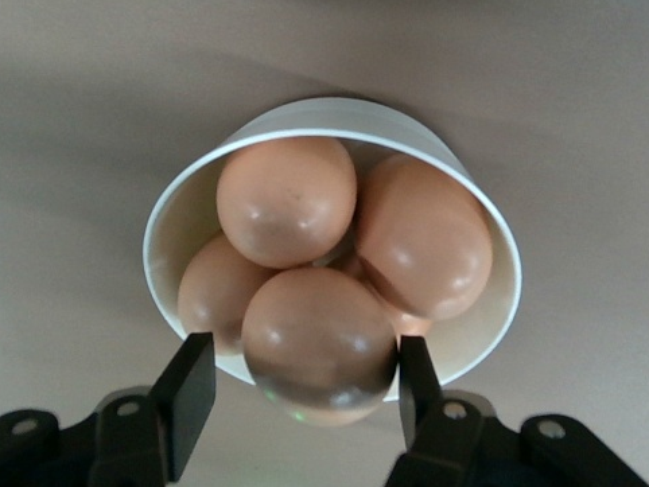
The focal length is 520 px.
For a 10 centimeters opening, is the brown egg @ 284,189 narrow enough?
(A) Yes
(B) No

(A)

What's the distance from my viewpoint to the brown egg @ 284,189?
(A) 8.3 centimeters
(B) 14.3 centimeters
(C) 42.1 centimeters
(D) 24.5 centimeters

(B)

